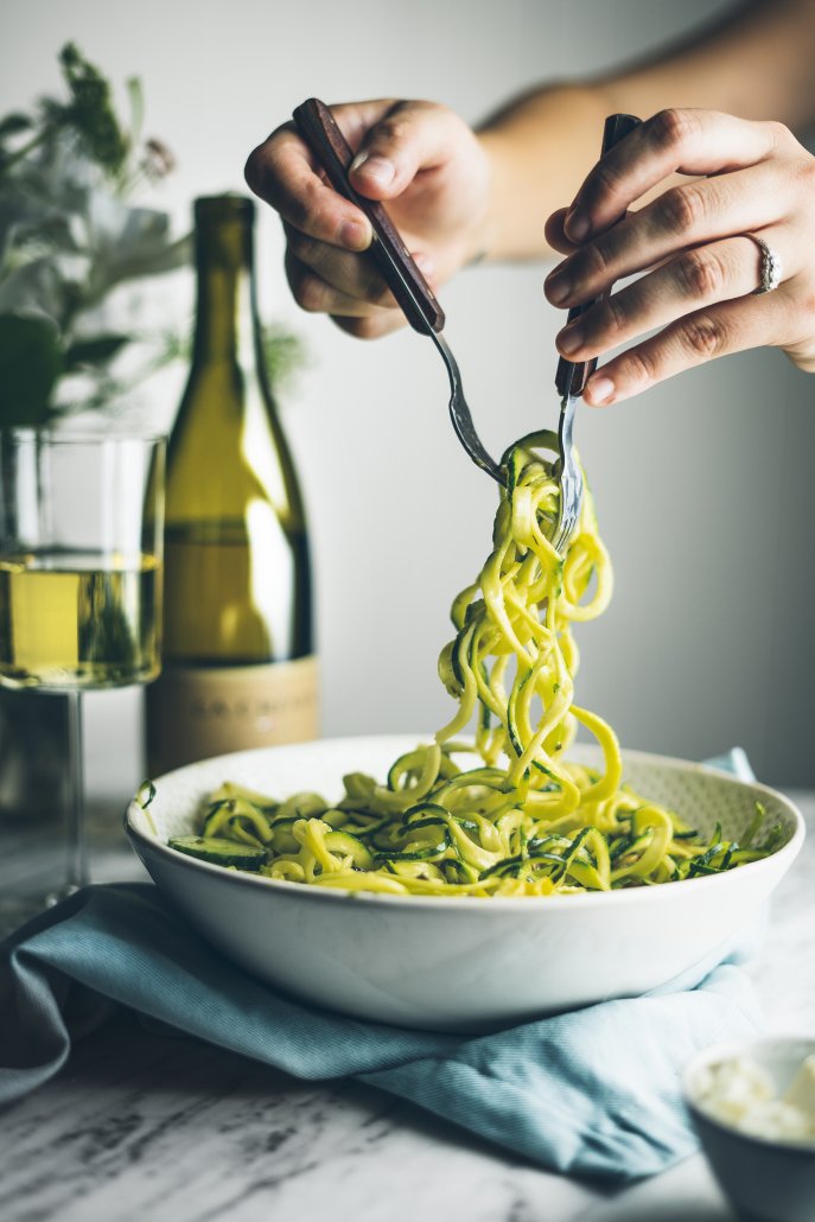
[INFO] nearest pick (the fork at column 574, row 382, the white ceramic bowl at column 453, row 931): The white ceramic bowl
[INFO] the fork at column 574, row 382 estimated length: 17.7 cm
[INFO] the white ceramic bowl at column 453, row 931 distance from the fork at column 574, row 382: 23.4 cm
